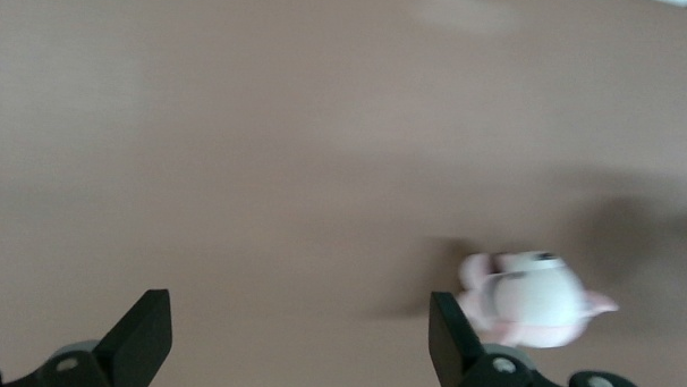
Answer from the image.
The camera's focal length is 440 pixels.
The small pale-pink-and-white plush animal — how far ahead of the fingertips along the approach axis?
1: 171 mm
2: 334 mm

2

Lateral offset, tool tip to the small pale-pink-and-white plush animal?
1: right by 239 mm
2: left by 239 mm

1

